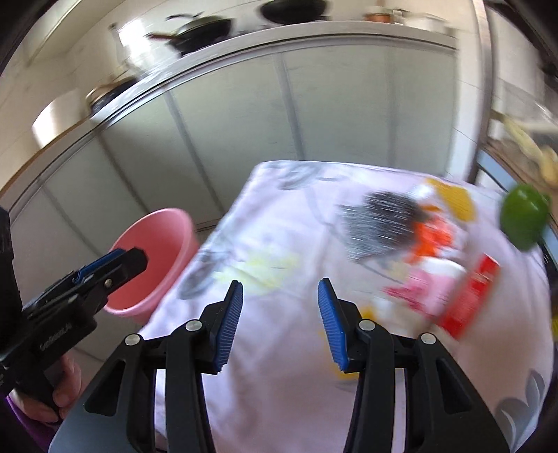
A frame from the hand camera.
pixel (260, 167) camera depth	39.5 cm
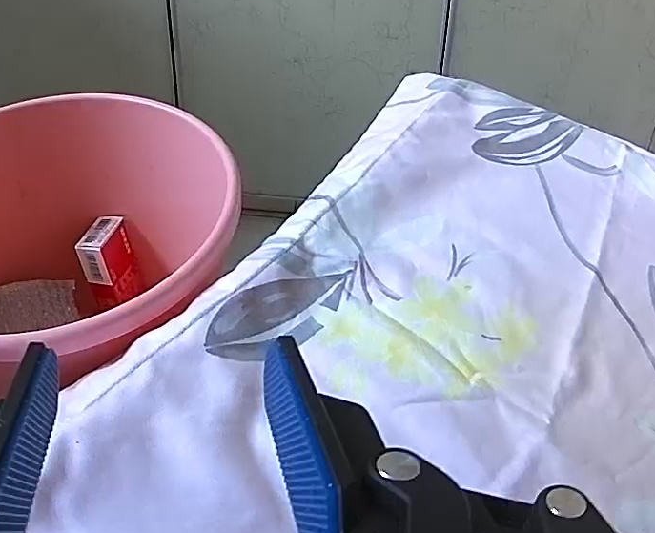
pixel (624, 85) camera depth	81.6 cm
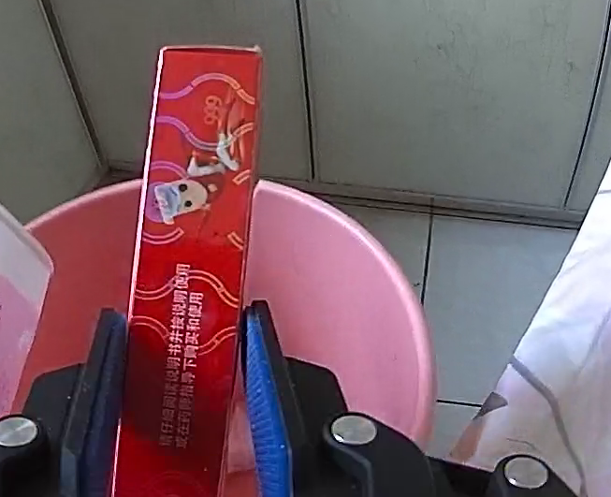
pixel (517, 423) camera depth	20.4 cm
